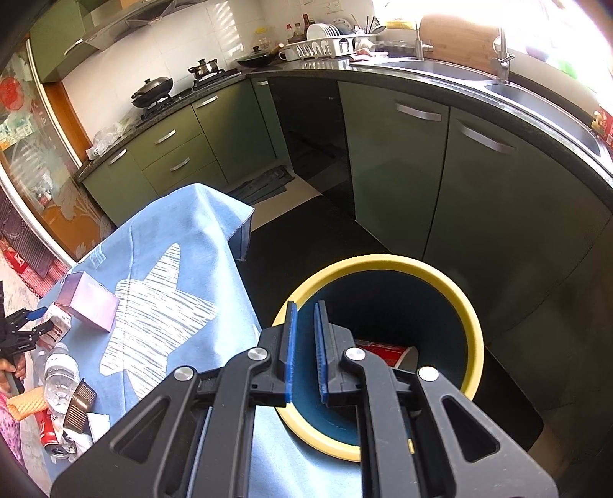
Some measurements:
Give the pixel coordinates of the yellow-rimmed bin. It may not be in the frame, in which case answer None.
(468, 309)
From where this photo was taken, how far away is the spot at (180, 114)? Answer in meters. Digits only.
1.108
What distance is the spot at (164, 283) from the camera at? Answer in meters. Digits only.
0.269
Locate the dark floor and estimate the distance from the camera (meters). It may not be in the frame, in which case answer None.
(307, 237), 1.213 m
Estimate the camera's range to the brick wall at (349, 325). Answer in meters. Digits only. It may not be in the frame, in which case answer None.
None
